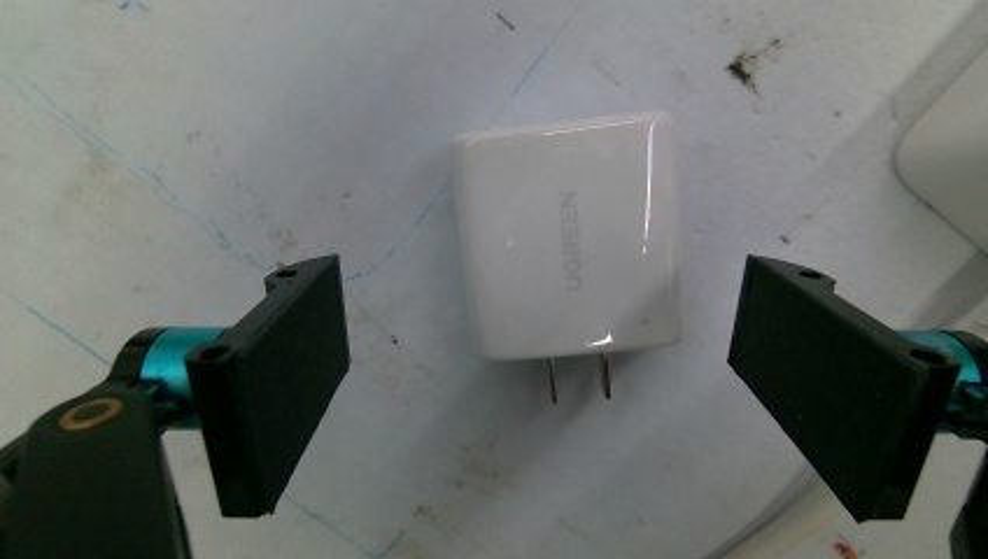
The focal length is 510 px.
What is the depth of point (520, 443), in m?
0.14
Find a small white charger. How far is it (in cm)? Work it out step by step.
Pixel: (565, 187)
Edges: (559, 125), (578, 352)
Size in the image = √((578 − 559)² + (352 − 125)²) = 228 px
True size ≈ 4.7 cm
Distance = focal length × true size ÷ size in the image = 510 × 4.7 ÷ 228 = 10.5 cm
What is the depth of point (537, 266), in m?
0.11
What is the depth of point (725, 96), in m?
0.12
